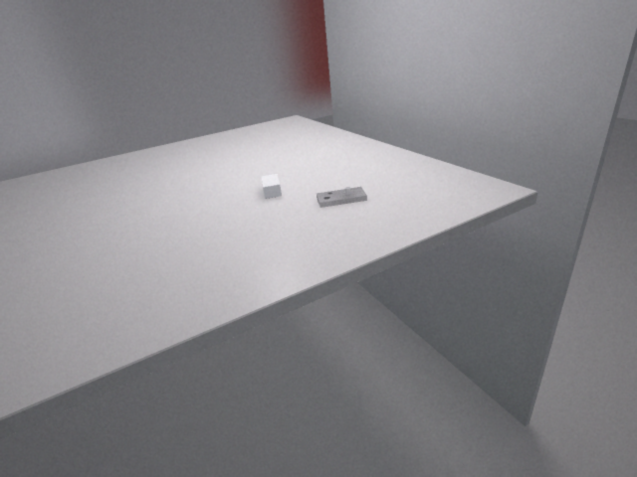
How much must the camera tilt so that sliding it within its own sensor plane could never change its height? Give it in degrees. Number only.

60

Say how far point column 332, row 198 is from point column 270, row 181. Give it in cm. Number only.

17.2

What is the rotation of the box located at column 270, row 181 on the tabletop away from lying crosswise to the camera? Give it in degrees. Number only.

79

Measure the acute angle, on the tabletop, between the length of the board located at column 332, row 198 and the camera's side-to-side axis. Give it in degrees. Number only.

8

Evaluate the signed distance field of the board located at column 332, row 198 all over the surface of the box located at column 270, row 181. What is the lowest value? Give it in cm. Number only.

8.8

